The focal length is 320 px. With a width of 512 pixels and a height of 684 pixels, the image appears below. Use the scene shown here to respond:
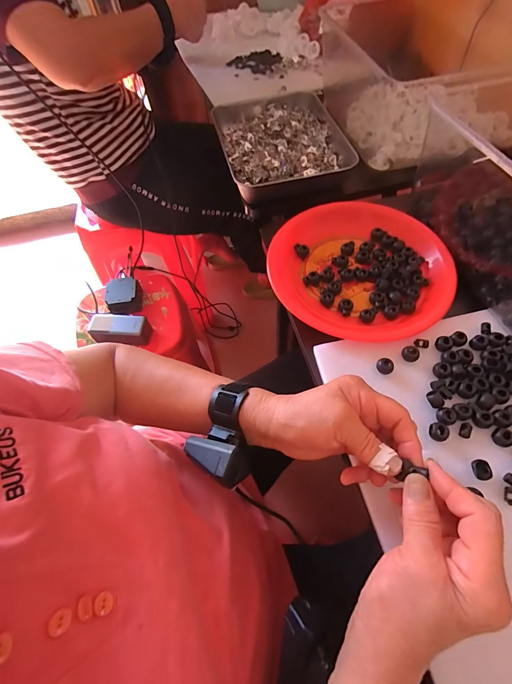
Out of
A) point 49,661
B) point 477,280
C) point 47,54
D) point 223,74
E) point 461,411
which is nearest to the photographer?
point 49,661

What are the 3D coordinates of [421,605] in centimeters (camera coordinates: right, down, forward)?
(9.8, 15.6, 18.7)

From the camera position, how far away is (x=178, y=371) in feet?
1.155

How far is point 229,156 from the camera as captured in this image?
0.550 meters

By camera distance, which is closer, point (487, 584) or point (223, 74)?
point (487, 584)

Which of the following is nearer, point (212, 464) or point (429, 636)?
point (429, 636)

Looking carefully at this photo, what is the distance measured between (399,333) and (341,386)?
0.130 meters

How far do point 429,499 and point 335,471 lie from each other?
49.3cm

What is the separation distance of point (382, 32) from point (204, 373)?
2.737 ft

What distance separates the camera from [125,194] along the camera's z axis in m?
0.781

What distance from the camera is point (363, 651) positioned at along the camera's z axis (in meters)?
0.204

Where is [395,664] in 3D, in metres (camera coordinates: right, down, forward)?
(0.084, 0.195, 0.190)

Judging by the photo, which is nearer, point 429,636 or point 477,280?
point 429,636

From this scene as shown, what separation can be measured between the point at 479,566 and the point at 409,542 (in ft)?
0.127

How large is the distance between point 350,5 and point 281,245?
0.633m

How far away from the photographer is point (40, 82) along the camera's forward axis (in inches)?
23.14

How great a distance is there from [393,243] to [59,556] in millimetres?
472

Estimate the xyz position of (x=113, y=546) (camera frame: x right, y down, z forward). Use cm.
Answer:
(-9.7, 13.9, 21.3)

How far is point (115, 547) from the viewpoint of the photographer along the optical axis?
214 millimetres

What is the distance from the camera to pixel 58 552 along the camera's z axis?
0.622 ft

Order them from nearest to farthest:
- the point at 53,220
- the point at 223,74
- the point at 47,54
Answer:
1. the point at 47,54
2. the point at 223,74
3. the point at 53,220

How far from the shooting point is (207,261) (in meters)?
1.408

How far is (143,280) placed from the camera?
0.843m
